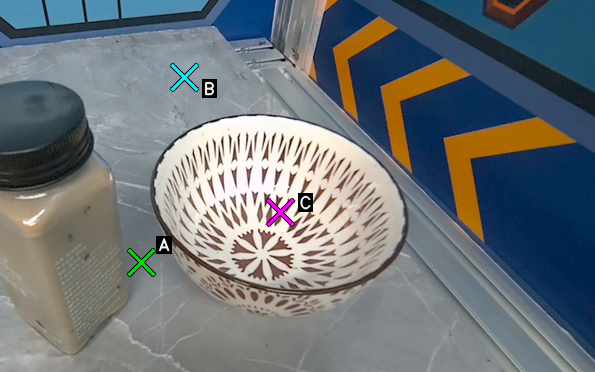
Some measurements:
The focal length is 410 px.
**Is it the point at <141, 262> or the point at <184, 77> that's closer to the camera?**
The point at <141, 262>.

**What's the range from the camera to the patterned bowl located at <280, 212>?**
0.237 m.

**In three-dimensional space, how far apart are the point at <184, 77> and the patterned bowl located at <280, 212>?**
0.197 m.

